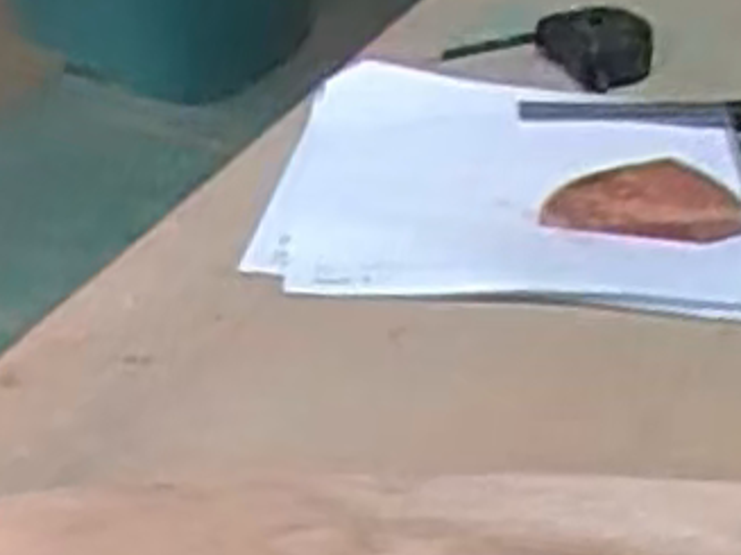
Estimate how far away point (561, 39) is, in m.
1.03
